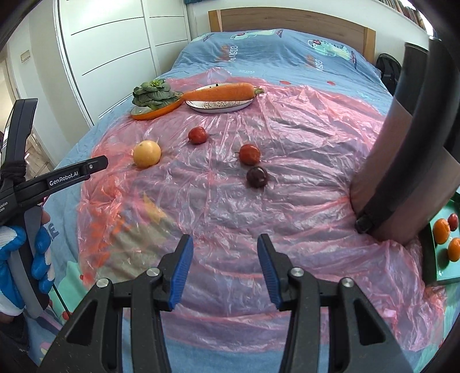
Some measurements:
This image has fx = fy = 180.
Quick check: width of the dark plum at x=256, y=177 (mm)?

~31 mm

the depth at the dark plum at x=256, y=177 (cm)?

~23.1 cm

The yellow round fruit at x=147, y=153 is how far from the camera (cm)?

~27.9 cm

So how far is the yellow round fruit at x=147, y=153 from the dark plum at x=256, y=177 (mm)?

~188 mm

